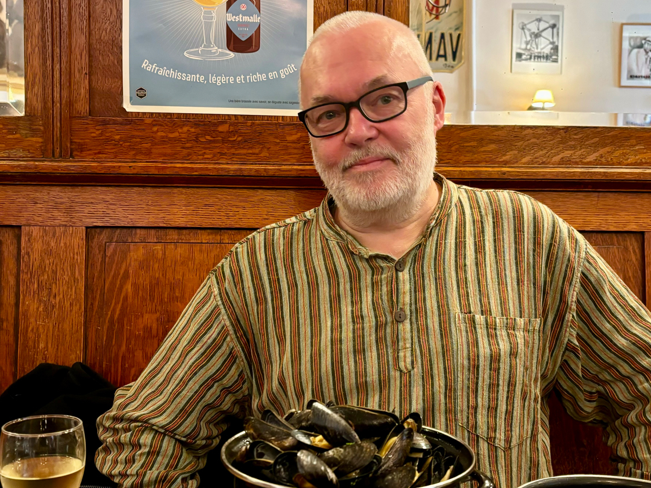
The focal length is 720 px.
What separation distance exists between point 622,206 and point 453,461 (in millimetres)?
1408

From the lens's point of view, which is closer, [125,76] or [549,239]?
[549,239]

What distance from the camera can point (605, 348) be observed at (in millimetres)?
1477

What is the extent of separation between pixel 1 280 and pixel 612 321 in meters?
1.49

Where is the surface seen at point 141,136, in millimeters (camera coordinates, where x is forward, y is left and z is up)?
(1931, 485, 283)

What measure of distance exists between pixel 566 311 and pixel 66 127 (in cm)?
133

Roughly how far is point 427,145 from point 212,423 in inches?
30.3

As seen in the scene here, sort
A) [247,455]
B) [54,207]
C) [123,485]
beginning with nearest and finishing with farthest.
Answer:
[247,455], [123,485], [54,207]

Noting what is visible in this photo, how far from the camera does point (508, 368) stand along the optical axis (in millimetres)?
1417

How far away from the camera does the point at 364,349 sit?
1441mm

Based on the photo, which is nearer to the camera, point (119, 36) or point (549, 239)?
point (549, 239)

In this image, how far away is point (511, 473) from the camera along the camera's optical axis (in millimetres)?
1416

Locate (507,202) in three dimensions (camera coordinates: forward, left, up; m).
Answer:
(1.57, -0.40, 0.09)

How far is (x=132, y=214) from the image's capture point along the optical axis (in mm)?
1909

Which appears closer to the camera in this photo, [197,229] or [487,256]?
[487,256]

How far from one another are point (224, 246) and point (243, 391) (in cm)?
46

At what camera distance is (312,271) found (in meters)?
1.53

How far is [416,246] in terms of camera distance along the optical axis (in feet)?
4.87

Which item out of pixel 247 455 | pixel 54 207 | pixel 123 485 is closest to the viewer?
pixel 247 455

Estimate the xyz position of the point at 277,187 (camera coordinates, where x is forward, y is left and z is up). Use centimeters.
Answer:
(193, 13, 15)

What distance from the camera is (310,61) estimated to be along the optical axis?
161cm

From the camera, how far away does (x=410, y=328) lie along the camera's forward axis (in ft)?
4.70

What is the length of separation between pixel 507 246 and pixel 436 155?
15.0 inches
